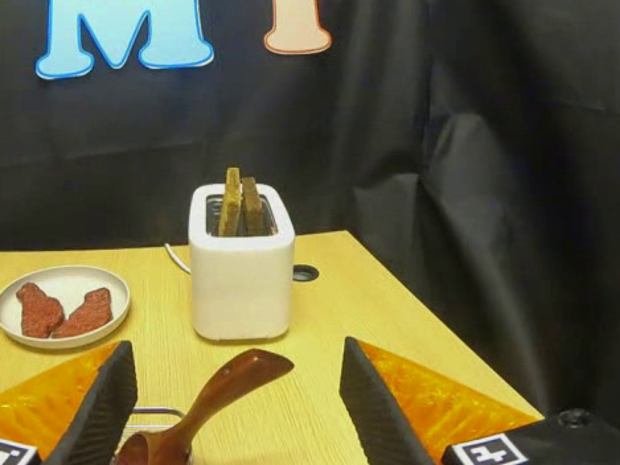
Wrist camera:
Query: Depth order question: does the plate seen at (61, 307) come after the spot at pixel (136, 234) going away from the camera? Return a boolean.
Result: False
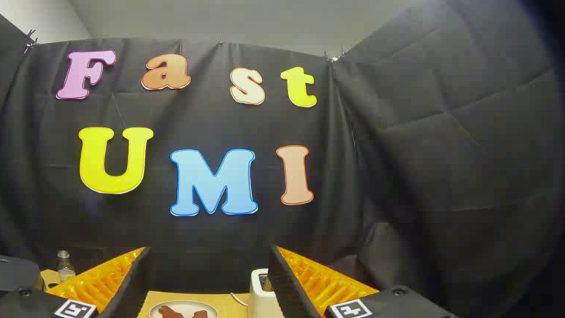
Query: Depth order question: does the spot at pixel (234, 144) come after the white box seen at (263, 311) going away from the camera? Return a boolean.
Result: True
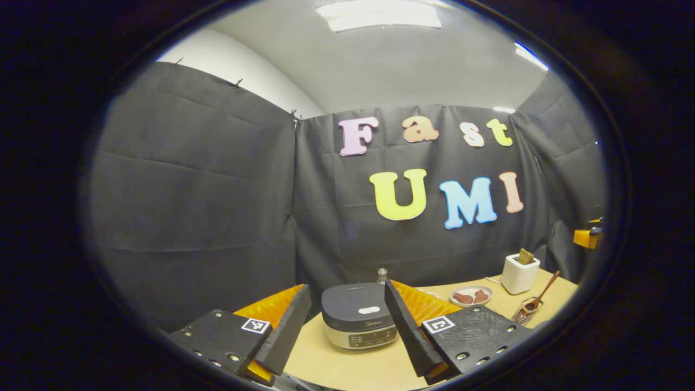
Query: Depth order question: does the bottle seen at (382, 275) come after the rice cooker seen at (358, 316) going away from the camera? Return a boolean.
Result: True
